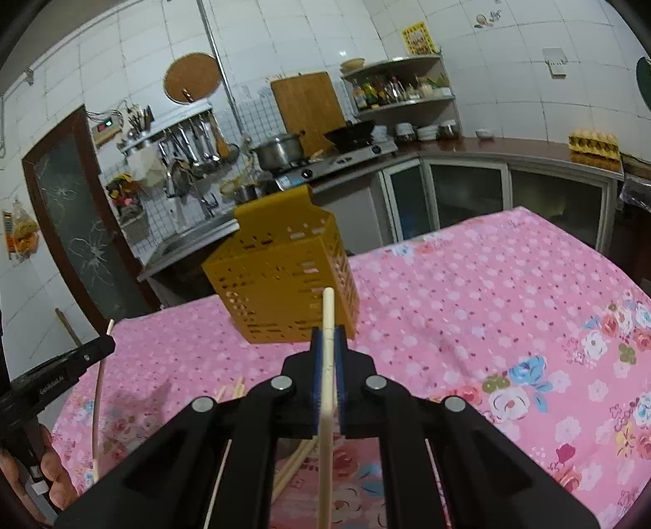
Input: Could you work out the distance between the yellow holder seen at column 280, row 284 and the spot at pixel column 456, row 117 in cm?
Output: Around 182.1cm
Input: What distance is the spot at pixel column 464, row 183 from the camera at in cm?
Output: Around 112.2cm
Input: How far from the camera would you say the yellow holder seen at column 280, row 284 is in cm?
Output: Around 26.5cm
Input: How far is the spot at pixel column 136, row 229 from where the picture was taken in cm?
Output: Around 124.3cm
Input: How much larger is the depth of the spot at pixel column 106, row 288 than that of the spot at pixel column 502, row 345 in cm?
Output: Around 105.0cm
